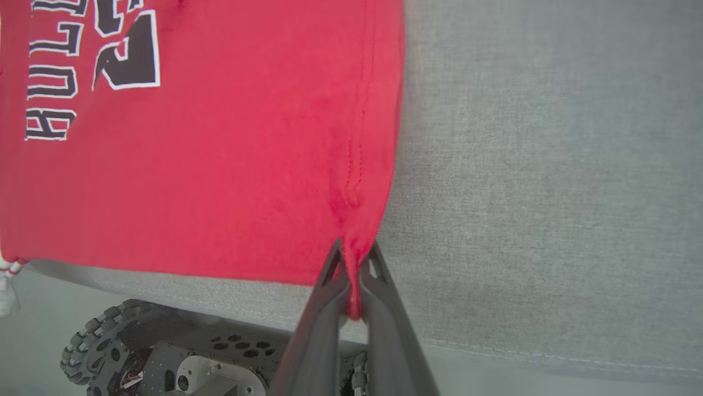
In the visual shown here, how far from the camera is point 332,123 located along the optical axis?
0.414ft

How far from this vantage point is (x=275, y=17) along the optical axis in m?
0.135

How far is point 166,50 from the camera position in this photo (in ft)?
0.507

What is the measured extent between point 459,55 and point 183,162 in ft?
0.500

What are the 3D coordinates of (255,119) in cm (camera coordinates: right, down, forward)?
(-4.9, -4.0, 14.1)

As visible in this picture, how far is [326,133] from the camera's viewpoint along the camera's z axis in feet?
0.417

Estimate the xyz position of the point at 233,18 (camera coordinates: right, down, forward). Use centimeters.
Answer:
(-6.2, -9.5, 14.2)

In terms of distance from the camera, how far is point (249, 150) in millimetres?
142

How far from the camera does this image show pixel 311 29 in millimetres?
130

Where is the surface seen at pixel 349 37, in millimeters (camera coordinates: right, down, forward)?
(-1, -74, 124)

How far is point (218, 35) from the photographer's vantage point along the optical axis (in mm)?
146

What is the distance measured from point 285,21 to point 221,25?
0.040 meters

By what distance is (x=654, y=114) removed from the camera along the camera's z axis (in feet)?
0.320

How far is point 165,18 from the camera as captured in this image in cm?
15.3
